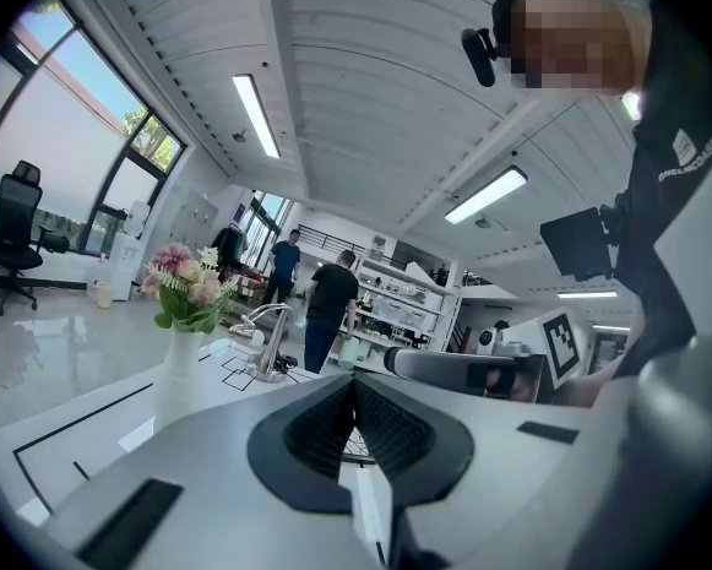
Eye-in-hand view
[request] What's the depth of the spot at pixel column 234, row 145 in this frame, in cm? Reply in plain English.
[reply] In this image, the depth of the spot at pixel column 234, row 145 is roughly 238.3 centimeters.
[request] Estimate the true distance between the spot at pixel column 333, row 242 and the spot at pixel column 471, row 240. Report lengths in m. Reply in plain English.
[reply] The segment joining the spot at pixel column 333, row 242 and the spot at pixel column 471, row 240 has a length of 3.243 meters.
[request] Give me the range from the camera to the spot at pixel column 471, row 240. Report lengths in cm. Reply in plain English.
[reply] In this image, the depth of the spot at pixel column 471, row 240 is roughly 315.2 centimeters.
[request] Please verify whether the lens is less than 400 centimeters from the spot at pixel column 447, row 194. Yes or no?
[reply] yes
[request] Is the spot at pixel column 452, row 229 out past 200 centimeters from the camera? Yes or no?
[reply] yes
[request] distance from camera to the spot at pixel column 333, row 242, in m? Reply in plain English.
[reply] From the viewpoint of this photo, the spot at pixel column 333, row 242 is 4.814 meters away.
